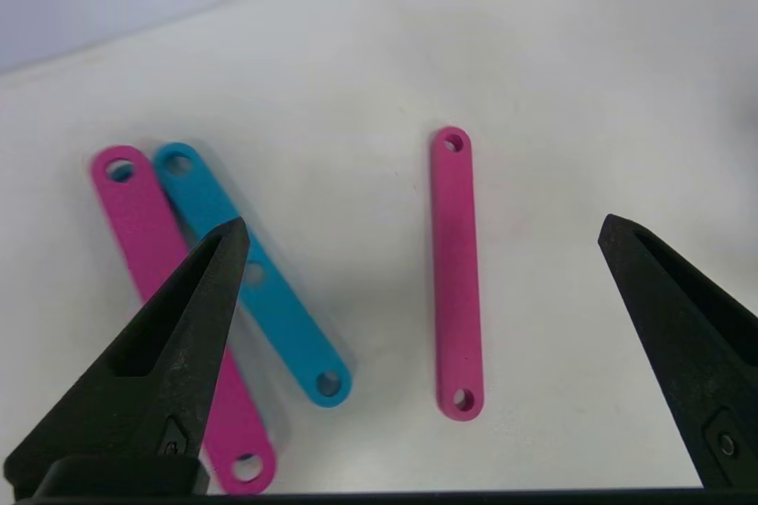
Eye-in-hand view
Q: Determine the length of the lone pink bar seen at column 456, row 273.
A: About 12.9 cm.
Q: The blue bar seen at column 257, row 280 — depth?
A: About 17.4 cm.
Q: Can you estimate how wide the lone pink bar seen at column 456, row 273 actually is?
A: About 2.0 cm.
Q: camera to the lone pink bar seen at column 456, row 273 distance pls
A: About 19.4 cm.
